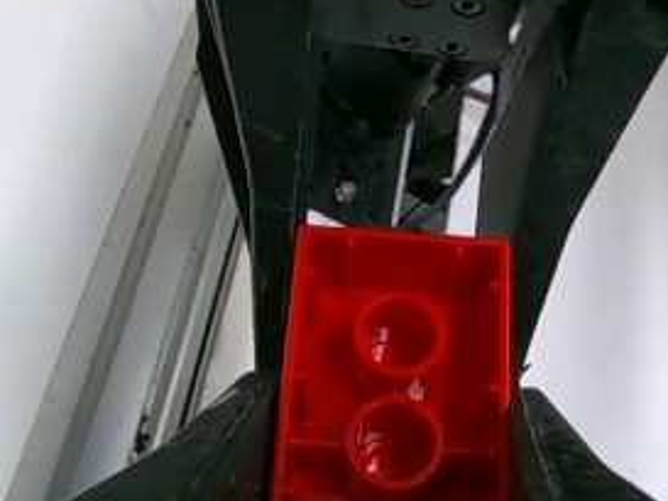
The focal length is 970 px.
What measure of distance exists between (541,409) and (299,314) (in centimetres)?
3.8

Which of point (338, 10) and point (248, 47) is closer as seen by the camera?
point (248, 47)

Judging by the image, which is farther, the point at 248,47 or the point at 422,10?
the point at 422,10

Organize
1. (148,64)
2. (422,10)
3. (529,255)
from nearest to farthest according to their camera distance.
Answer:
(529,255) < (422,10) < (148,64)

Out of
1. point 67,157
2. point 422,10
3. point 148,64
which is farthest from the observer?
point 148,64

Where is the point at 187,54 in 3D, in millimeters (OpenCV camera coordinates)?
(-82, -110, 560)

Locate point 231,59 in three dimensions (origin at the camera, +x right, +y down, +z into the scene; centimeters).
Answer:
(-1.4, -2.7, 14.1)

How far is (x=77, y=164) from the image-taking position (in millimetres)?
491

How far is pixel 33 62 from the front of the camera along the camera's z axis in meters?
0.50

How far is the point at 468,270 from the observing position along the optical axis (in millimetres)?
145

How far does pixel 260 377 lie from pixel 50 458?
0.30 meters

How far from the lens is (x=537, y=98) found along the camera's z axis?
152 millimetres

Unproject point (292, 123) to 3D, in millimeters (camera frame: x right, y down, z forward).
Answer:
(-6, -19, 144)

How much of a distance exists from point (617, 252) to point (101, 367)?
0.39 meters

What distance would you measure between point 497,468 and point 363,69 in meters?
0.46

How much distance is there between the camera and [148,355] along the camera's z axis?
18.49 inches

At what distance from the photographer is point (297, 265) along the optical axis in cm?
14.2

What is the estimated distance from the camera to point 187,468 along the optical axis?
0.344ft

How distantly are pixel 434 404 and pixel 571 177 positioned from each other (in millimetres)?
43

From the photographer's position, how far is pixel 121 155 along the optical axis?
507mm

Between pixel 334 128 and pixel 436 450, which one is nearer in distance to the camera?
pixel 436 450

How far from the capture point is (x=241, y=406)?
13.0cm
